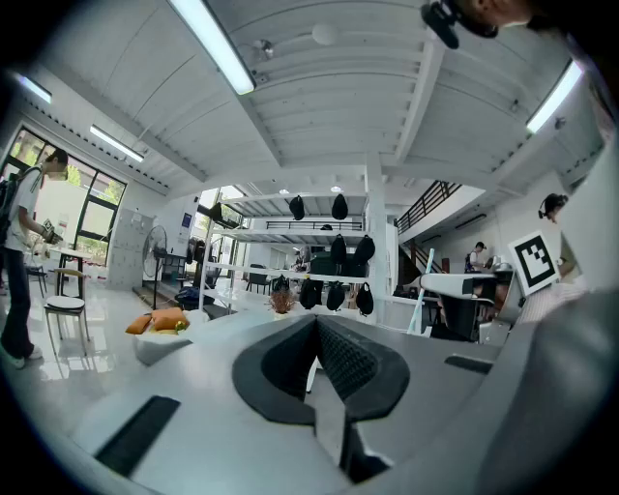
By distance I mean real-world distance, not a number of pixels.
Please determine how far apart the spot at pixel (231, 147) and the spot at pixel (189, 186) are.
196.0cm
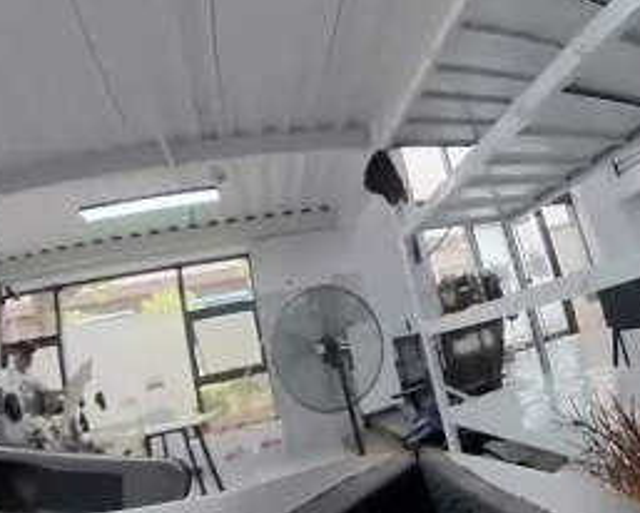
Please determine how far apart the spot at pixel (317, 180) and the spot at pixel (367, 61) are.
182.8cm
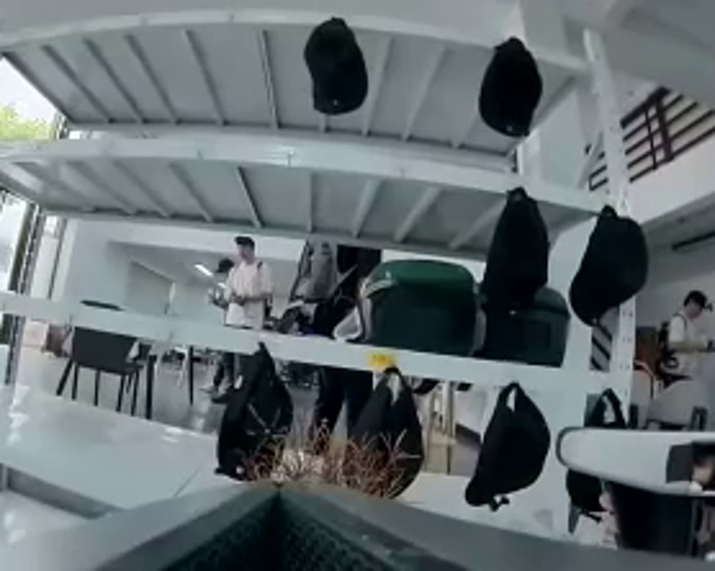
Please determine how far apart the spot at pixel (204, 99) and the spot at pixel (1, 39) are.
75.3cm
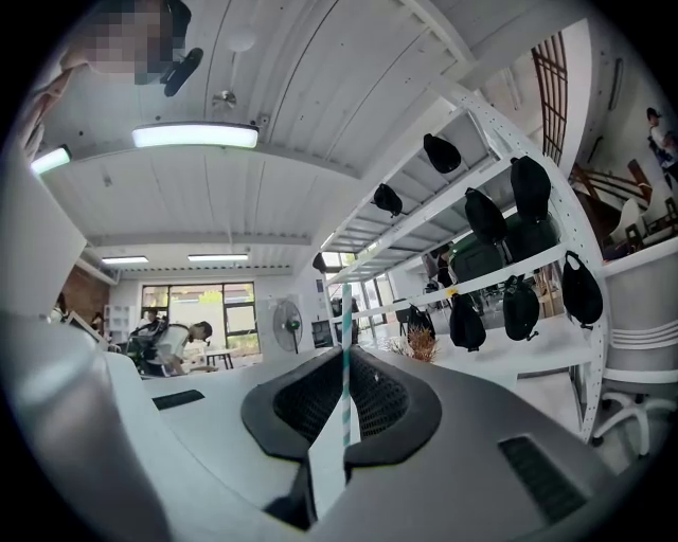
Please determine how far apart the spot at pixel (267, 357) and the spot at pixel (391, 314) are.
408.2cm
